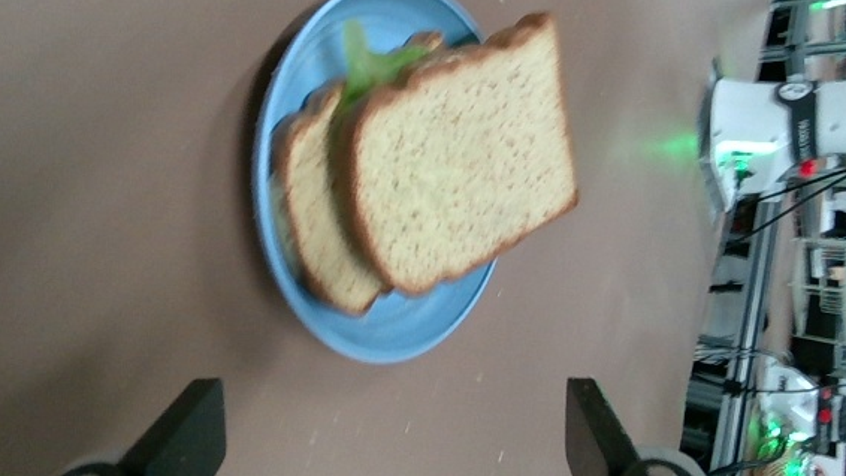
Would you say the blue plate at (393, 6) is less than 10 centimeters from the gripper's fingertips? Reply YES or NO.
NO
